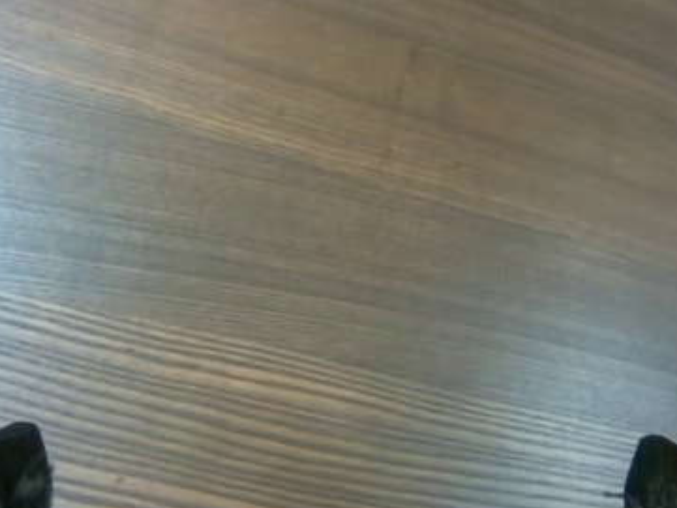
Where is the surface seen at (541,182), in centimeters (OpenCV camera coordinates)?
(14.7, -5.2, 43.7)

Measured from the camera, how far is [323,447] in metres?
0.376

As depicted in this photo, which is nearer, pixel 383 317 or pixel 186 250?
pixel 186 250

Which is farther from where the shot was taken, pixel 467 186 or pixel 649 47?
pixel 649 47

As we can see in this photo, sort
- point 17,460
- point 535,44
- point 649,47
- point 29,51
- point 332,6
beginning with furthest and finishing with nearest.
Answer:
point 649,47 → point 535,44 → point 332,6 → point 29,51 → point 17,460

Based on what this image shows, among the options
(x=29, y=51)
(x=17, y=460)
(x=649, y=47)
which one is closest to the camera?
(x=17, y=460)

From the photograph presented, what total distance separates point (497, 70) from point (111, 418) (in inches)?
13.59

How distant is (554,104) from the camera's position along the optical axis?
448 mm

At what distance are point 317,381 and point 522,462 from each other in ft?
0.506

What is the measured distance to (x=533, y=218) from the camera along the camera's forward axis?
433 millimetres

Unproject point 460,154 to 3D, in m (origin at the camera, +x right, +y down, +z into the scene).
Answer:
(0.085, -0.069, 0.422)

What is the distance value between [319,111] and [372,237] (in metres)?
0.089

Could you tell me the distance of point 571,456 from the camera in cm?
42.2

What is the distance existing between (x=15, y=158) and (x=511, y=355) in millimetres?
334

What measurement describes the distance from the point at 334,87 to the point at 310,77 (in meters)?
0.017

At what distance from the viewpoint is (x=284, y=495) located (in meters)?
0.367

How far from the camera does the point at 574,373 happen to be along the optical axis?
1.409 ft

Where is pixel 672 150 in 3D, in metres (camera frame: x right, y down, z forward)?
(0.264, -0.082, 0.473)

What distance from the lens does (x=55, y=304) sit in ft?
1.128

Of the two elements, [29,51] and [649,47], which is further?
[649,47]

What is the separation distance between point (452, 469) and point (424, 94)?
0.252 m

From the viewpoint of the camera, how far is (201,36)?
38.2cm

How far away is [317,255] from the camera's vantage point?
15.25 inches
